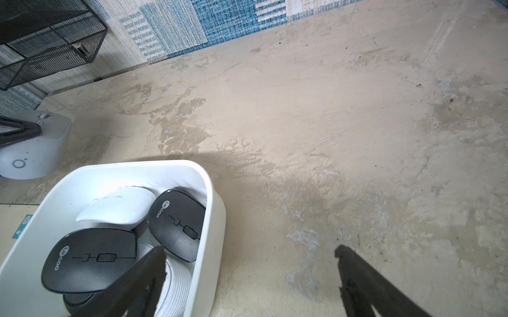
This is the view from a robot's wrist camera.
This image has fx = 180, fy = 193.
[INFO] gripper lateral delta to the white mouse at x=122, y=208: left by 16.5 centimeters
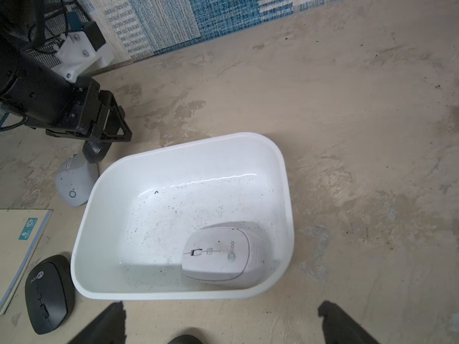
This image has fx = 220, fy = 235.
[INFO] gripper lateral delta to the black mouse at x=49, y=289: left by 23.3 centimeters
